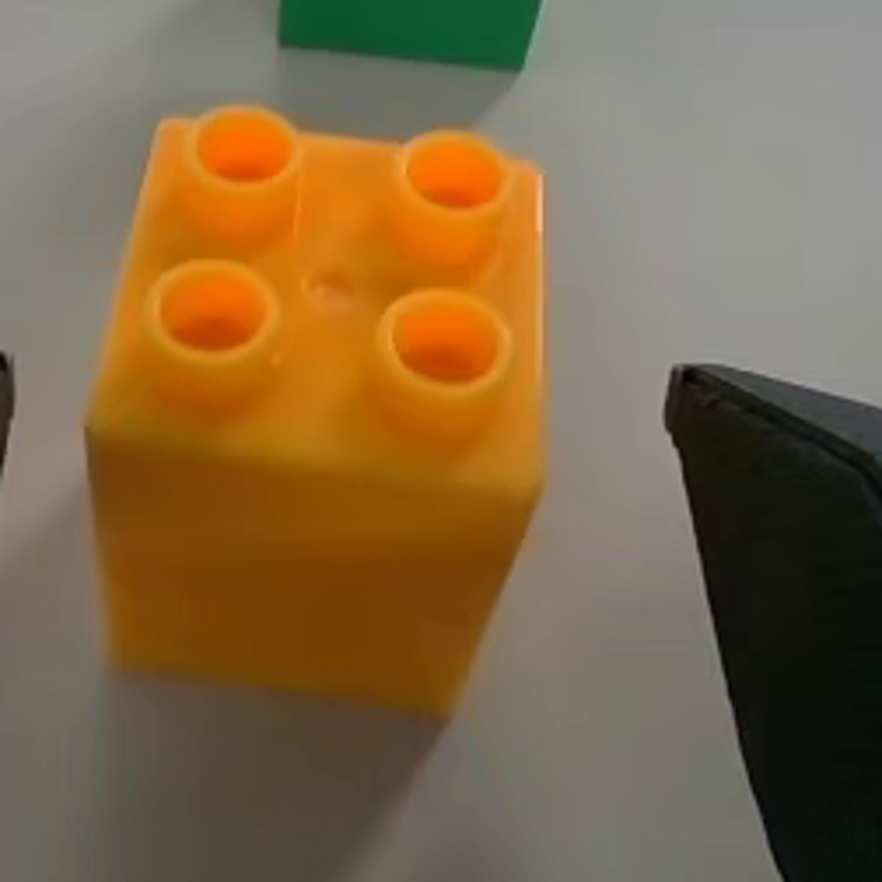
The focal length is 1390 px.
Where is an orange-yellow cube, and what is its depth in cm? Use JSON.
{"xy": [309, 428], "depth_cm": 9.5}
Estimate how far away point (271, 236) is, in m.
0.105
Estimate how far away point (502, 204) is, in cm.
10.2
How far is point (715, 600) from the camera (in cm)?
10.0
